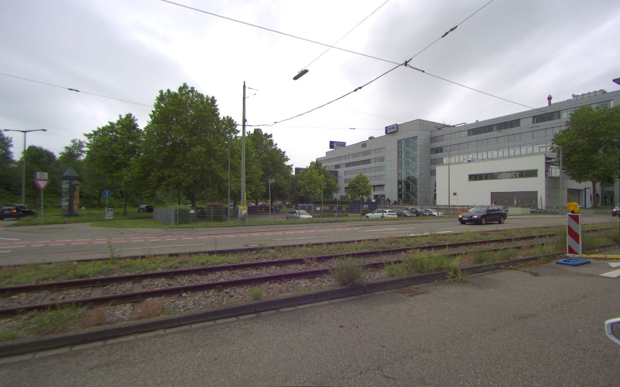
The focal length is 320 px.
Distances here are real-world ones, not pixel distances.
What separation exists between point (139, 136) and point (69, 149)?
5300 centimetres

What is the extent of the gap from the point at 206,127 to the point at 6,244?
2611 centimetres

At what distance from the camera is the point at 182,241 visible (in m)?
13.1

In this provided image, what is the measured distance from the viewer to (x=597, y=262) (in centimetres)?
807

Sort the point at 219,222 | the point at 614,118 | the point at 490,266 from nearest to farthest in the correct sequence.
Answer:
the point at 490,266 < the point at 219,222 < the point at 614,118

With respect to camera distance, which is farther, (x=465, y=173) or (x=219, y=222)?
(x=465, y=173)

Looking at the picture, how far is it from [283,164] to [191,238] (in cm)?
5952

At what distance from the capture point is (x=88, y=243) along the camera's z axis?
39.2 ft

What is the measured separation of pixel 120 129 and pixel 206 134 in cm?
1306

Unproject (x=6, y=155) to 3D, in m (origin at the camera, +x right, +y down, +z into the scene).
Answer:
(-51.68, -6.50, 53.74)

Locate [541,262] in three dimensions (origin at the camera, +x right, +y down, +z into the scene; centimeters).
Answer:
(580, 164, 806)

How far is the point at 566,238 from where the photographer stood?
27.7ft

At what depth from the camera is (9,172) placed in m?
51.5

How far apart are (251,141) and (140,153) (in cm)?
3096

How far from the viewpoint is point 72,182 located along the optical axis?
33.0m

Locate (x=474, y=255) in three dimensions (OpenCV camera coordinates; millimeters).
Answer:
(4016, 1429, 7879)

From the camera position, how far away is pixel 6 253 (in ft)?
31.9

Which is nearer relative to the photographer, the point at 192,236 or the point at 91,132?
the point at 192,236

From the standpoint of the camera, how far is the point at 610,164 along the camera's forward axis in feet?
163

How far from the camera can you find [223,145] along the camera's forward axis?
137 feet

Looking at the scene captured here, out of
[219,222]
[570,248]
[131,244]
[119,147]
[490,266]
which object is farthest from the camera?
[119,147]

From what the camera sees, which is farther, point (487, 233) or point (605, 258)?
point (487, 233)

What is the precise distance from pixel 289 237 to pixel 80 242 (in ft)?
27.5
